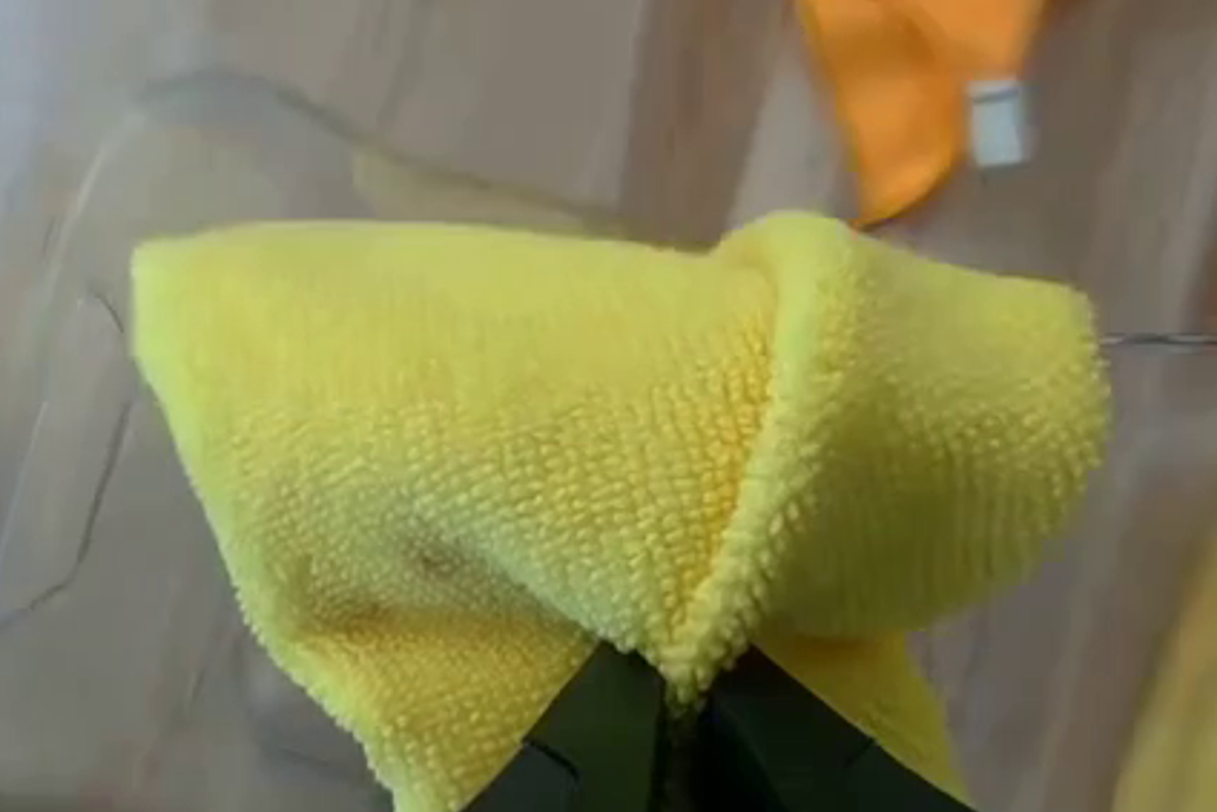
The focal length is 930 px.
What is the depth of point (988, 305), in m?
0.10
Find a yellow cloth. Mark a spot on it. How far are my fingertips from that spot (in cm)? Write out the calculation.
Where the fingertips would meet: pixel (676, 676), depth ≈ 11.0 cm
Yellow cloth: pixel (555, 446), depth ≈ 9.0 cm
Ahead = object depth - fingertip depth = 9.0 - 11.0 = -2.0 cm
Right of the fingertips ≈ -1.3 cm
Down from the fingertips ≈ -2.6 cm
Straight-line distance = √(ahead² + right² + down²) = √((-2.0)² + (-1.3)² + (-2.6)²) = 3.5 cm
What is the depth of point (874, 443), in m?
0.09
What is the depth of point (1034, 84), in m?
0.27
